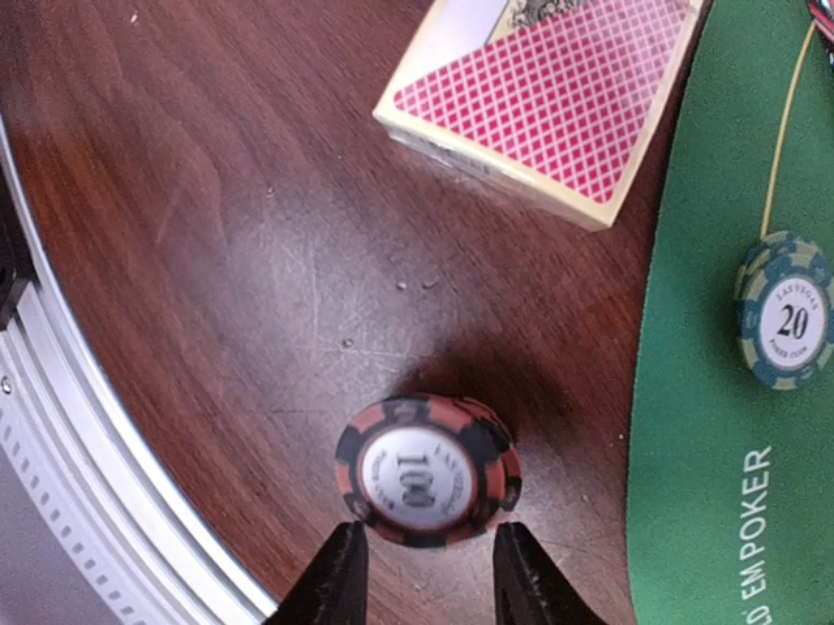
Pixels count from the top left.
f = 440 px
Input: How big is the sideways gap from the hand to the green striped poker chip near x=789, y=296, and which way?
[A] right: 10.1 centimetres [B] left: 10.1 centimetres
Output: A
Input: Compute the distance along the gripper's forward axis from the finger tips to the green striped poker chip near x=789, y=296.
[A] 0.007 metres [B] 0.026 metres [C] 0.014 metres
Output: B
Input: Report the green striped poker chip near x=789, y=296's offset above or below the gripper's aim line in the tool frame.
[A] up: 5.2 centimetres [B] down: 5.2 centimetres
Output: A
